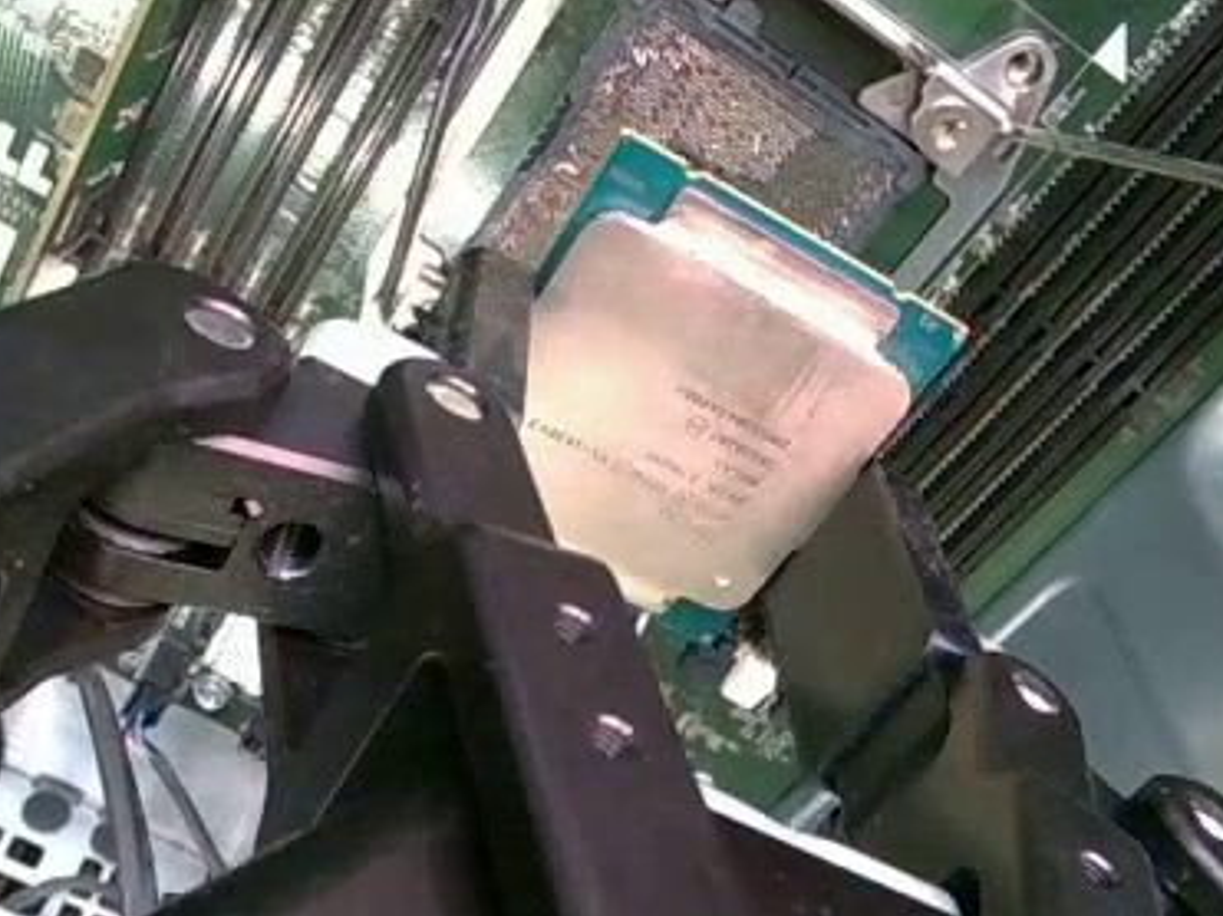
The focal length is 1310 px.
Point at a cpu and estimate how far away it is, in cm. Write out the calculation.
Location: (740, 380)
Opposite edges: (532, 300), (845, 490)
Size in the image = √((845 - 532)² + (490 - 300)²) = 366 px
Actual size ≈ 4.3 cm
Distance from the camera = focal length · actual size / size in the image = 1310 · 4.3 / 366 = 15.4 cm
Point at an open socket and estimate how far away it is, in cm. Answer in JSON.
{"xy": [720, 90], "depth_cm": 18.9}
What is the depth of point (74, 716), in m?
0.292
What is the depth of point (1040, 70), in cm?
18.9
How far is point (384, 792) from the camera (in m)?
0.078
